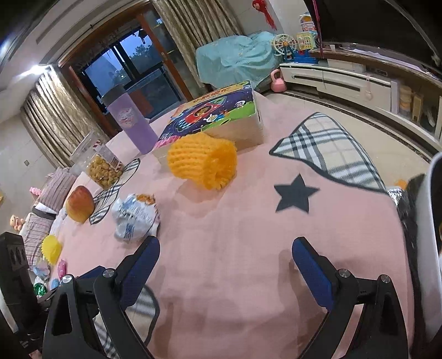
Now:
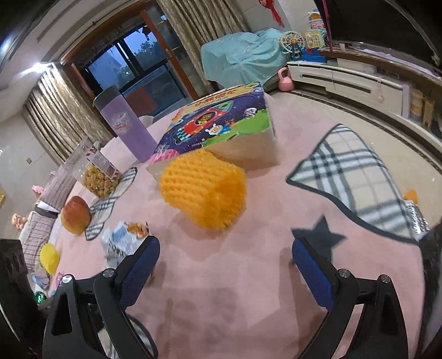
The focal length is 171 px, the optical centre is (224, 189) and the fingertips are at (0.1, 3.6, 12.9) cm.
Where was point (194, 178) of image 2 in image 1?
[196, 149]
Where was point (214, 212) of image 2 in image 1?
[212, 174]
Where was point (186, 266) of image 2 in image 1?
[188, 225]
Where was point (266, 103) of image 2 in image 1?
[254, 96]
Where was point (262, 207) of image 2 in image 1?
[250, 172]
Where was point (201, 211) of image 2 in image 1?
[201, 174]
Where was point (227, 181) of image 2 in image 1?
[221, 150]
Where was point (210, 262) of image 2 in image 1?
[208, 219]
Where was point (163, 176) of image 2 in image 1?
[170, 151]
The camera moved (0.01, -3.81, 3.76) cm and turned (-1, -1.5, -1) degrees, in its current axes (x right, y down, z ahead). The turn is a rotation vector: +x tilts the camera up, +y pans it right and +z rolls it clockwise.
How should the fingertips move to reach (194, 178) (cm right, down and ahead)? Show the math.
Same point in image 1: (196, 149)
Lens distortion: too large to triangulate
Depth by eye ≈ 14.0 cm
Right of the camera = (x - centre x) · depth / focal length = (194 - 224) · 14.0 / 171 = -2.5 cm
Down from the camera = (y - centre y) · depth / focal length = (178 - 189) · 14.0 / 171 = -0.9 cm
From the fingertips = (right, down, depth) - fingertips = (-2.5, -0.9, 14.0) - (0.1, 3.6, 12.9) = (-2.6, -4.5, 1.1) cm
Between the fingers? no
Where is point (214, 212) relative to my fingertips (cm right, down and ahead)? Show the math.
Same point in image 1: (212, 174)
Lens distortion: small
Without the rotation = (212, 174) rotated by (1, 1.5, 1) degrees = (217, 171)
Disparity in y = 171 - 212 = -41 px
Pixels from centre = 171 - 189 = -18 px
Depth = (focal length · move down - pixels from centre · move ahead) / disparity = (171 · (-3.81) - (-18) · 3.76) / (-41) = (-651.51 - (-67.68)) / (-41) = -583.83 / (-41) = 14.2 cm
Right of the camera = (x - centre x) · depth / focal length = (214 - 224) · 14.2 / 171 = -0.8 cm
Down from the camera = (y - centre y) · depth / focal length = (212 - 189) · 14.2 / 171 = 1.9 cm
From the fingertips = (right, down, depth) - fingertips = (-0.8, 1.9, 14.2) - (0.1, 3.6, 12.9) = (-0.9, -1.7, 1.3) cm
Between the fingers? no
